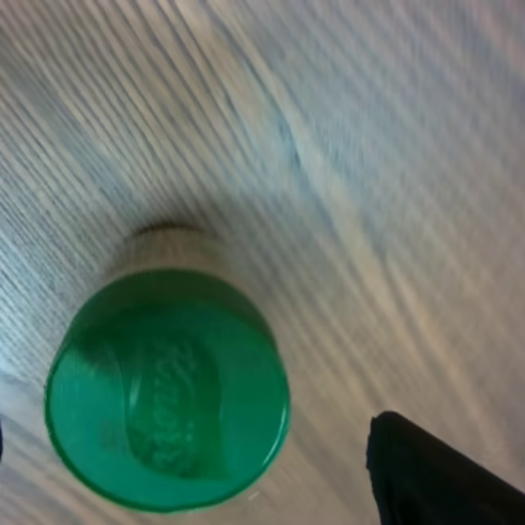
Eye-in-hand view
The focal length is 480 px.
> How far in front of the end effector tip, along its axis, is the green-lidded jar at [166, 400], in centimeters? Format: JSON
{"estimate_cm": 2.2}
